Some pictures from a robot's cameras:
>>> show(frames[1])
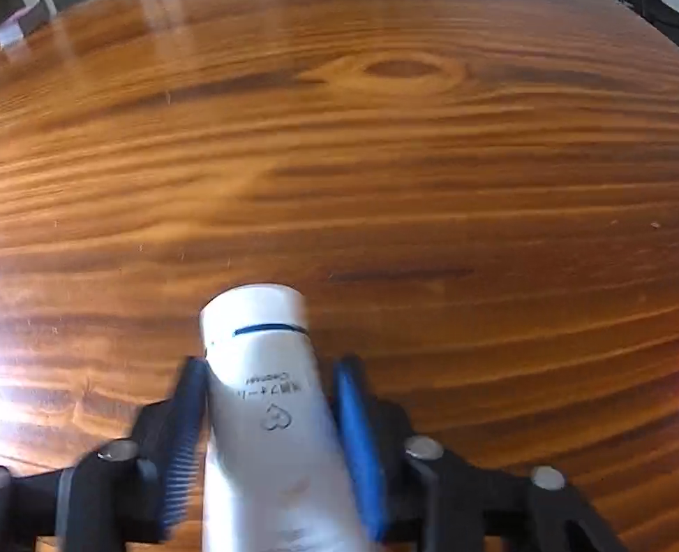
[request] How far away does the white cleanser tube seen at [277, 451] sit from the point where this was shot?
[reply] 3.7 inches
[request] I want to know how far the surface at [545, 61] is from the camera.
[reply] 10.0 inches
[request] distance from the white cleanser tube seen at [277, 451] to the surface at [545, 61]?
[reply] 11.7 inches
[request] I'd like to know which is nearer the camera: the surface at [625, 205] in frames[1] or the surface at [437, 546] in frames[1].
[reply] The surface at [437, 546] in frames[1]
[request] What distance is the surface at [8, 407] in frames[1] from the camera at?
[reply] 5.0 inches
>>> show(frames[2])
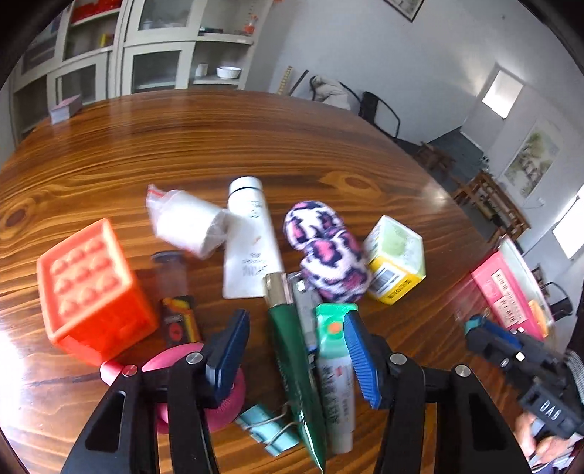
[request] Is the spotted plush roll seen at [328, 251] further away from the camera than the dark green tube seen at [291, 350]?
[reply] Yep
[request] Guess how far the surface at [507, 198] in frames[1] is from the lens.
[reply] 7.0 inches
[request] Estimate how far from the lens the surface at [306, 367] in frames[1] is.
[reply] 4.4 inches
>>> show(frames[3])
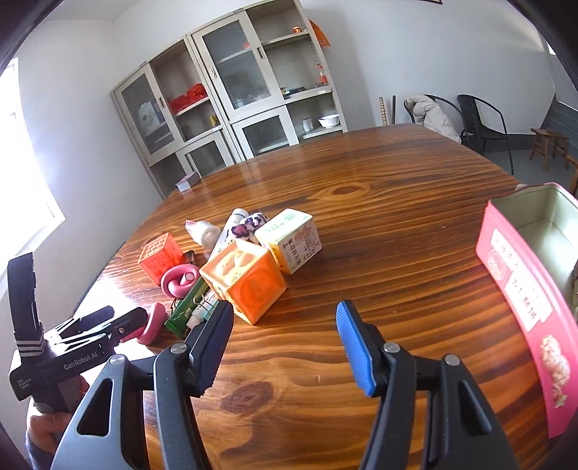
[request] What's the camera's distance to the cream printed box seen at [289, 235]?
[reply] 8.7 inches
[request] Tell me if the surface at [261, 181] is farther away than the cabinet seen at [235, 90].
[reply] Nope
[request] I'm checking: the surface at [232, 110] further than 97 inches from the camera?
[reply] Nope
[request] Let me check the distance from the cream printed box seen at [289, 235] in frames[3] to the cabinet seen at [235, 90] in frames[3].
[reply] 64.3 inches
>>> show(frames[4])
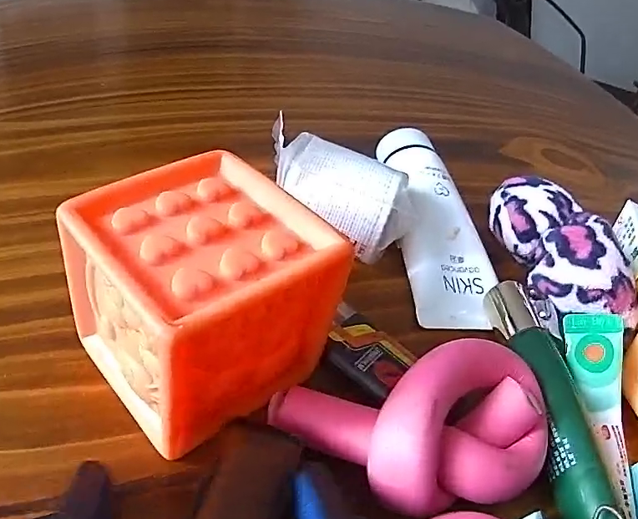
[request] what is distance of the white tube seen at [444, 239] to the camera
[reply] 7.2 inches
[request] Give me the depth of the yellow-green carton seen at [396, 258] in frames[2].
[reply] 6.4 inches
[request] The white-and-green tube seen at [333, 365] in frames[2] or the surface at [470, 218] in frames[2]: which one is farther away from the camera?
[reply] The surface at [470, 218] in frames[2]
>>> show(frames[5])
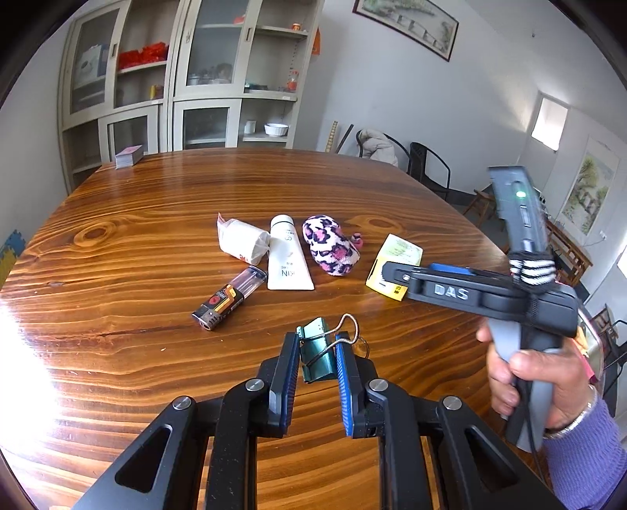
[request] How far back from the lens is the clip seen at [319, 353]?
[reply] 4.4 inches
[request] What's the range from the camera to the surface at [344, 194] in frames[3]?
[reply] 13.3 inches
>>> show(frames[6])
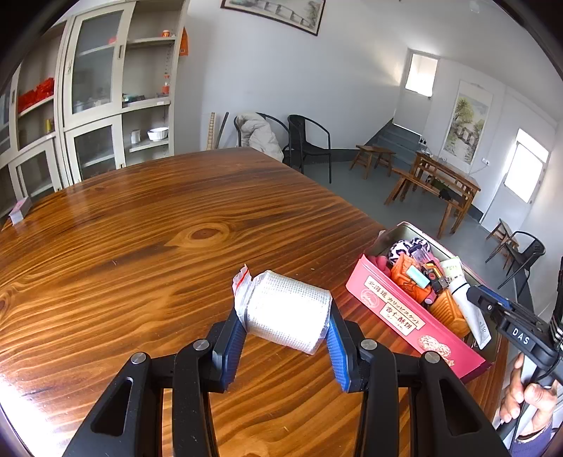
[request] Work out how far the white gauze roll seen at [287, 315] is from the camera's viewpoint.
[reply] 3.7 inches
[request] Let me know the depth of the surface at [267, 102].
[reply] 74.8 inches
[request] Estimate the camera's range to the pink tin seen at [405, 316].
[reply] 8.7 inches
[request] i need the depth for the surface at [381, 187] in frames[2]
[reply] 14.0 inches
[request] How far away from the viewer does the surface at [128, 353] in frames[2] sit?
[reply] 4.1 inches
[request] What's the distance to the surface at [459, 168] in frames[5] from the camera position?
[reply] 103.4 inches
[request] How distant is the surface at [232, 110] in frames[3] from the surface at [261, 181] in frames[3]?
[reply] 49.3 inches
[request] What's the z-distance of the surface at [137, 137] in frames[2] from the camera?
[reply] 10.5 inches
